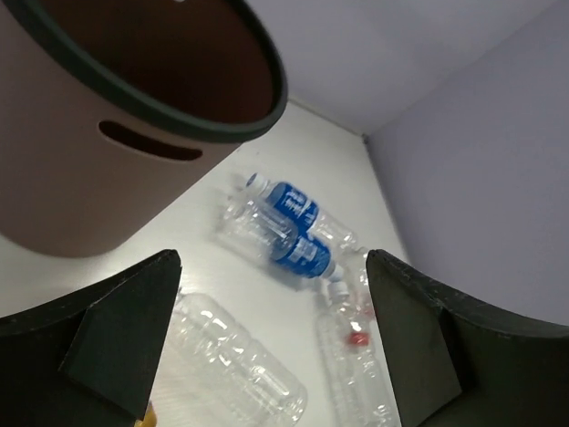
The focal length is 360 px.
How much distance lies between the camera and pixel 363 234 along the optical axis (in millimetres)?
757

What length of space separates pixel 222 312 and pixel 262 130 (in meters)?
0.274

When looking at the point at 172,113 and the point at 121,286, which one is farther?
the point at 172,113

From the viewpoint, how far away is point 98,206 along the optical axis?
26.0 centimetres

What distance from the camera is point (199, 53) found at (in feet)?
1.075

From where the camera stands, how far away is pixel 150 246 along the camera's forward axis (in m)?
0.415

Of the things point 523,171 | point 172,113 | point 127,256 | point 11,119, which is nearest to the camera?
point 172,113

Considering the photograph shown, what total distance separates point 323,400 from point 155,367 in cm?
42.2

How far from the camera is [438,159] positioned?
89.5 cm

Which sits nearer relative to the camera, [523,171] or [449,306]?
[449,306]

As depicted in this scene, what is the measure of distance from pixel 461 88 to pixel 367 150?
277 millimetres

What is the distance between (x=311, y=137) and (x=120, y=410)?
0.745 m

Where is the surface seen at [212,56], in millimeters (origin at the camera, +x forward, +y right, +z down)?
(325, -66, -143)

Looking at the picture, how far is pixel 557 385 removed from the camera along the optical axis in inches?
2.01

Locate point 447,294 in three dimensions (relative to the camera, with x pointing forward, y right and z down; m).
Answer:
(0.094, 0.043, 0.021)

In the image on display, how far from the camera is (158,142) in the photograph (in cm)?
20.3

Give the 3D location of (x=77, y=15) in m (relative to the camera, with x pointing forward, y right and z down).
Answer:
(0.282, -0.164, -0.156)

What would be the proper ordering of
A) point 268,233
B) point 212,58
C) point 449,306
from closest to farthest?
1. point 449,306
2. point 212,58
3. point 268,233

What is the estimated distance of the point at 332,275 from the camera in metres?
0.555

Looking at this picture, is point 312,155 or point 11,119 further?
point 312,155

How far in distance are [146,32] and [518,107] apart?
2.586 feet

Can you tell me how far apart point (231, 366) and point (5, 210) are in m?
0.275

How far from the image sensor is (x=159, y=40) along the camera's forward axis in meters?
0.325
